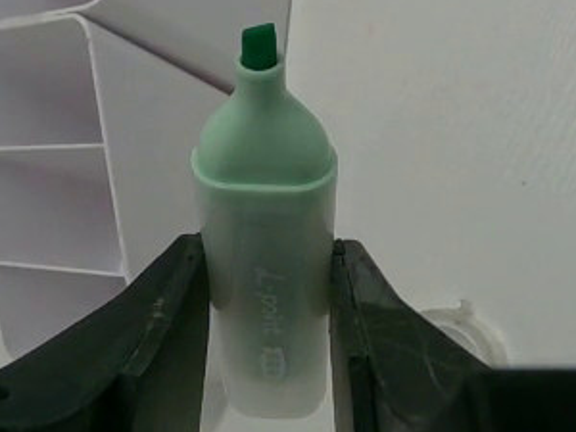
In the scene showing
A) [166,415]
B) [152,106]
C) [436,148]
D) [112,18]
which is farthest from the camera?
[436,148]

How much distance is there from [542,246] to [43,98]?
245mm

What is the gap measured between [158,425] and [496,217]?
0.255 metres

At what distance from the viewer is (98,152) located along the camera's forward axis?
31.1cm

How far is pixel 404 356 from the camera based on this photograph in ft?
0.286

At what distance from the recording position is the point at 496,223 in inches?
12.74

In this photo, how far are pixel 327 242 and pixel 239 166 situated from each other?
0.024 m

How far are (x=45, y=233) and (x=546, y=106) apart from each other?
24.7 centimetres

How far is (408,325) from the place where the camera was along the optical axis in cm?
9.8

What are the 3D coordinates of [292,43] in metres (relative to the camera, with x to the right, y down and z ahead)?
(0.003, -0.092, 0.396)

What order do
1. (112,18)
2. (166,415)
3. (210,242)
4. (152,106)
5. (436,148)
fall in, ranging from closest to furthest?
(166,415)
(210,242)
(112,18)
(152,106)
(436,148)

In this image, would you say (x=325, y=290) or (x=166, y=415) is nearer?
(x=166, y=415)

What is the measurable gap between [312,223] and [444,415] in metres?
0.084

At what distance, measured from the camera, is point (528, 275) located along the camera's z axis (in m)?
0.313

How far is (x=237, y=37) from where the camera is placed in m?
0.360

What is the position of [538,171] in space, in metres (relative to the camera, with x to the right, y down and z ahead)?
(0.107, -0.019, 0.317)

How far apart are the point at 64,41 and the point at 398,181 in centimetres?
16.1

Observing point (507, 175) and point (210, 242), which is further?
point (507, 175)

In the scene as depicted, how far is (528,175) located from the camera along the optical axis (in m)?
0.320

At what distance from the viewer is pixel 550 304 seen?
30.7 cm

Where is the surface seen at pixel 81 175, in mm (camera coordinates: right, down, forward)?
(-102, -20, 373)

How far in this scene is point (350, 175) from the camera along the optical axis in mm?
365
